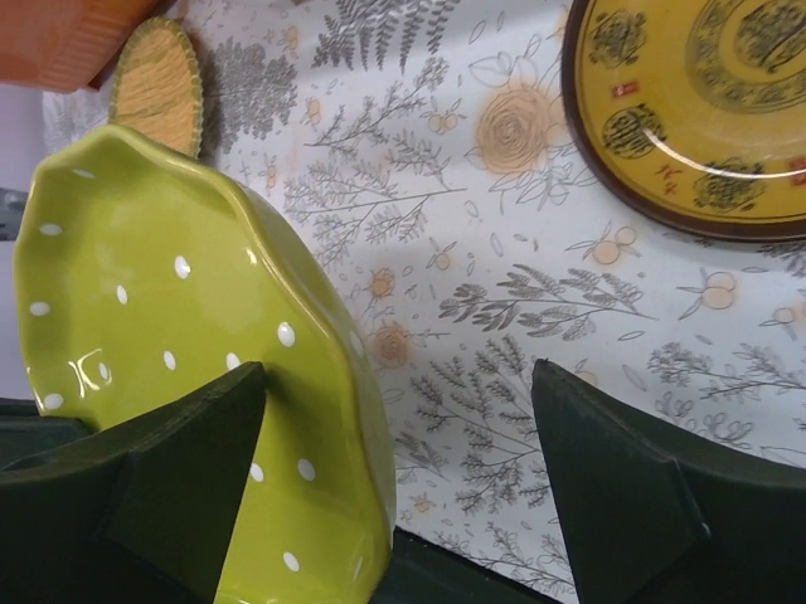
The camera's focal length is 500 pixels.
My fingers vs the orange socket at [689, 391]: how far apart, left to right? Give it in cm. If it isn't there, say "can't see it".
can't see it
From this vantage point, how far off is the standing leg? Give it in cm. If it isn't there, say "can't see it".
can't see it
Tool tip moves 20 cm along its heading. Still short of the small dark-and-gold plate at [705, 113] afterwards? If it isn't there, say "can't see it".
no
